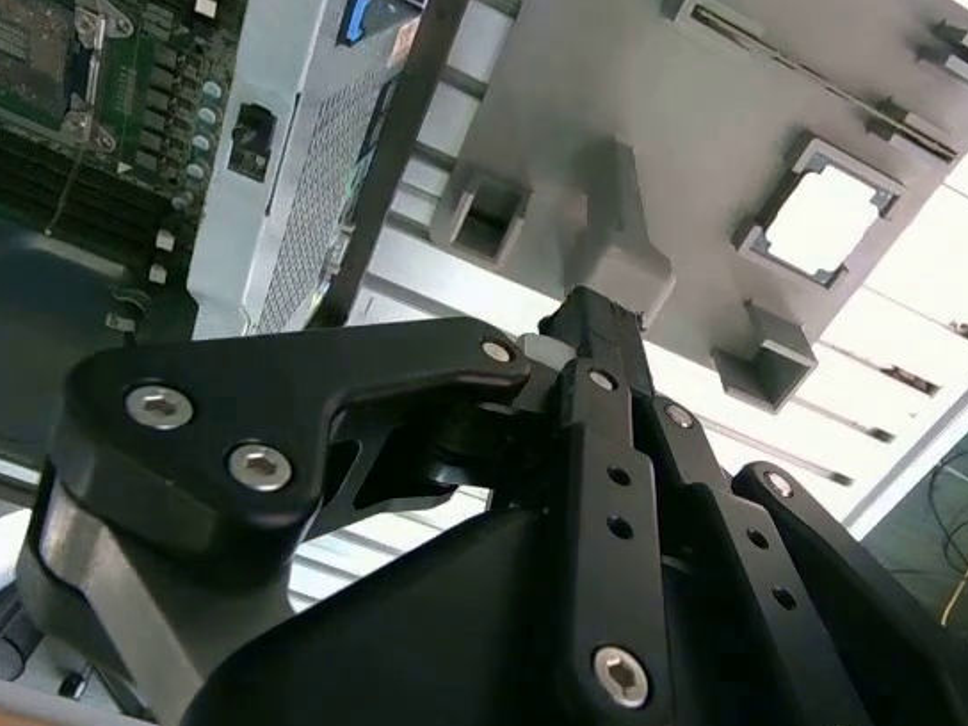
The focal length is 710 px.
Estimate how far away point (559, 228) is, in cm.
36.4
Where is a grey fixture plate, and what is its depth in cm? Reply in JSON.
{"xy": [595, 66], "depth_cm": 32.1}
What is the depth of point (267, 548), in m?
0.068
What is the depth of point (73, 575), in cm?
7.5
